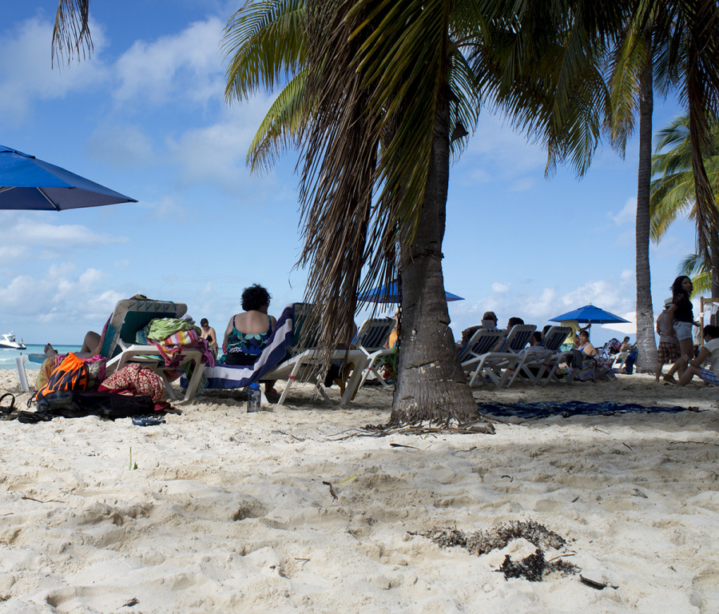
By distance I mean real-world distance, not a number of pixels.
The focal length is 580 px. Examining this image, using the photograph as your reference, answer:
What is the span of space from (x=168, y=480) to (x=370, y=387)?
5.46 meters

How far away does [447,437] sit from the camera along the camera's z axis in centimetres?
376

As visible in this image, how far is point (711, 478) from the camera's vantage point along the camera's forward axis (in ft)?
8.65

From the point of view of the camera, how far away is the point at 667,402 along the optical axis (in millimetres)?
6156

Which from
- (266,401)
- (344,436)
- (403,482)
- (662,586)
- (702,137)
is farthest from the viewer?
(266,401)

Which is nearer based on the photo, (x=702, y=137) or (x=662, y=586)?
(x=662, y=586)

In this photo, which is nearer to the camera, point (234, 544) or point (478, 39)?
point (234, 544)

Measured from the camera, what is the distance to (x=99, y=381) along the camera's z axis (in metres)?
4.91

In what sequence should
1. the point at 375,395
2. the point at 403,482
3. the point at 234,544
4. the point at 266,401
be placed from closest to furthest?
the point at 234,544 → the point at 403,482 → the point at 266,401 → the point at 375,395

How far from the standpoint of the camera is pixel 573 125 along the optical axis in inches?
379

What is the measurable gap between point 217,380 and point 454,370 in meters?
2.39

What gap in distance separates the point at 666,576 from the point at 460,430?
2.32m

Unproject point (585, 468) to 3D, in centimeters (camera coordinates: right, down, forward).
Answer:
(111, 79, 284)

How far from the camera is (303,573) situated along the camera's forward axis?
5.55ft

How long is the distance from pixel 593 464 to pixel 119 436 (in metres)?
2.79

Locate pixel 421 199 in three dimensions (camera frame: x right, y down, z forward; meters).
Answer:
(0.41, -0.71, 3.79)

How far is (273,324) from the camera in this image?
5.92m

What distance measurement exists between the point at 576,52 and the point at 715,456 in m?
6.03

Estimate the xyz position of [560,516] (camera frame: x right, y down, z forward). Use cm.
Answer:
(74, 77, 213)

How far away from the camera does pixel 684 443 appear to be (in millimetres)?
3541

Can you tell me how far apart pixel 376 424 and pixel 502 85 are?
19.4ft

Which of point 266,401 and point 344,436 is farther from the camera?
point 266,401

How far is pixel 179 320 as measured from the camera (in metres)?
5.32
